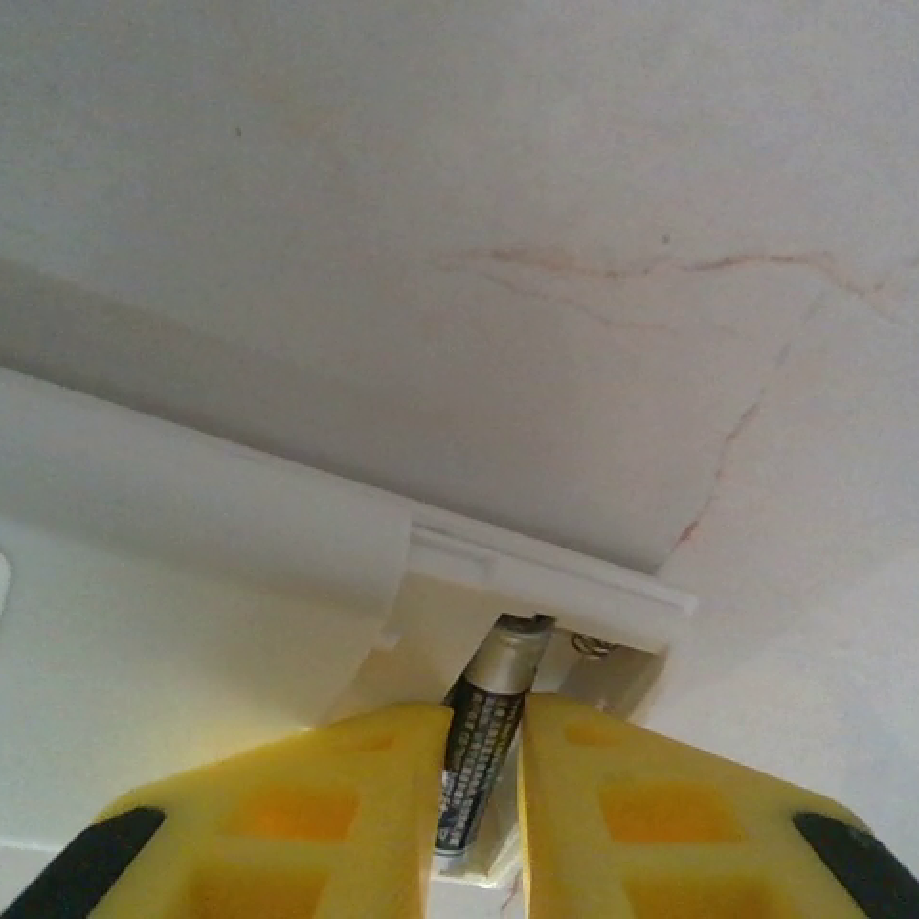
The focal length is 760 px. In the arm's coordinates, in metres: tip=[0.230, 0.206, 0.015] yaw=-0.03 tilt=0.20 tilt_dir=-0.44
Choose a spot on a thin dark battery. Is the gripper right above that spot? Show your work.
Thin dark battery: pixel (493, 694)
Where the gripper would land: (476, 728)
Offset right in the image ~ 0.001 m
Offset up in the image ~ 0.011 m
Image right, in the arm's axes = (cos(yaw), sin(yaw)) = (cos(-0.03), sin(-0.03)) = (1.000, -0.030)
Image up, in the arm's axes = (-sin(yaw), cos(yaw)) = (0.030, 1.000)
Move = offset right * image right + offset up * image up = 0.001 * (1.000, -0.030) + 0.011 * (0.030, 1.000) = (0.001, 0.011) m
New position = tip + move = (0.230, 0.206) + (0.001, 0.011) = (0.231, 0.217) m
Distance to move = sqrt(0.001**2 + 0.011**2) = 0.011 m
Lined up (within 0.02 m)? 0.011 < 0.02, so yes
